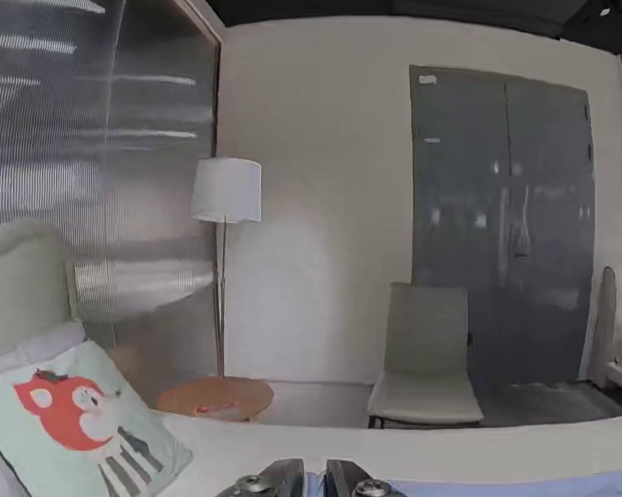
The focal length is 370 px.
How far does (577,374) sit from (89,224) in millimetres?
3349

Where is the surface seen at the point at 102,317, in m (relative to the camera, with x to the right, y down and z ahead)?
(-0.868, 0.254, 1.345)

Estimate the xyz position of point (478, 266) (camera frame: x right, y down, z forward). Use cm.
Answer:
(116.4, 10.0, 238.2)

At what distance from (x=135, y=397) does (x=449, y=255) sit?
7.095ft

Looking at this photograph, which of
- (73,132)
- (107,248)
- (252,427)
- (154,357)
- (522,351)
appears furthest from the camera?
(522,351)

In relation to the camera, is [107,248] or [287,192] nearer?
[107,248]

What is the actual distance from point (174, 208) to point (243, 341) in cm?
106.7

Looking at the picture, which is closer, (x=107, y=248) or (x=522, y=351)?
(x=107, y=248)

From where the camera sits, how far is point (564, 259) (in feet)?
7.538

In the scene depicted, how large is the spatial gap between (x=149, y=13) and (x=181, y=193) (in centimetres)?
107.8

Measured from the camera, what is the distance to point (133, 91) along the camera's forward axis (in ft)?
5.200

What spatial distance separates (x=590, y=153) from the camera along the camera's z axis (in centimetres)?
224.6

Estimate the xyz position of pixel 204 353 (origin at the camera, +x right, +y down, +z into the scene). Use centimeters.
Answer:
(-70.4, 66.6, 225.4)

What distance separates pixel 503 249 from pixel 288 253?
4.961 ft

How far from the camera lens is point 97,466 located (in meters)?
0.538

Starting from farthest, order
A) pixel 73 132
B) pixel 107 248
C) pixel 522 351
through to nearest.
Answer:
pixel 522 351, pixel 107 248, pixel 73 132

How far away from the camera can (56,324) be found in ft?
3.135

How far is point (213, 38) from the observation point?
2.476 m

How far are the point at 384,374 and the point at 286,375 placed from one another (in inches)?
44.22

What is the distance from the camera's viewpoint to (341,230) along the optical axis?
8.112 feet

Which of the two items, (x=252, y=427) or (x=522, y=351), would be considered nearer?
(x=252, y=427)

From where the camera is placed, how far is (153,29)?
5.563ft

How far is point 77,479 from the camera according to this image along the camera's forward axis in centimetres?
48.9
